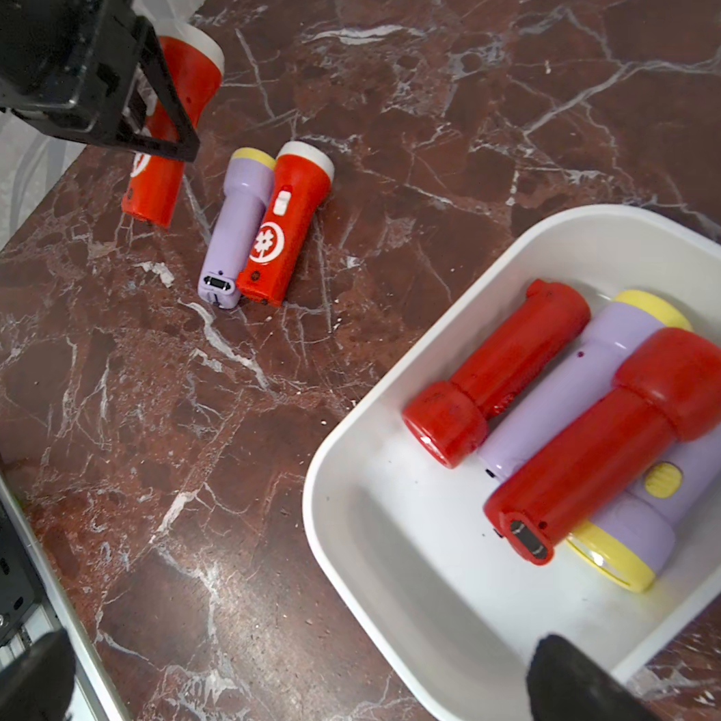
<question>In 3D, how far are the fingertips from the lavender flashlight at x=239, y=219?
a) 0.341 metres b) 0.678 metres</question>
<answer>a</answer>
